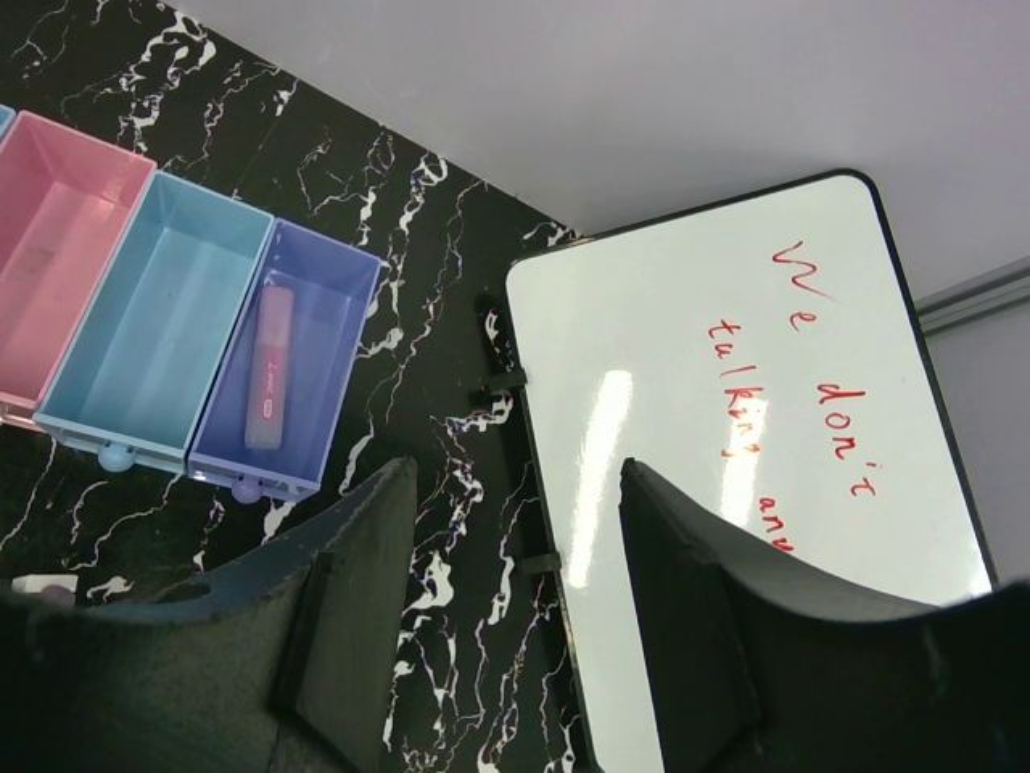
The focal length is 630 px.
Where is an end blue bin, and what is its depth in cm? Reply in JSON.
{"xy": [330, 277], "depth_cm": 47.0}
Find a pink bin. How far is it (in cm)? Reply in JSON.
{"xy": [70, 186], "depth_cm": 42.3}
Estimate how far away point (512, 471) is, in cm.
52.0
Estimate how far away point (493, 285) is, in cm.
56.1
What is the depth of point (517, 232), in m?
0.588
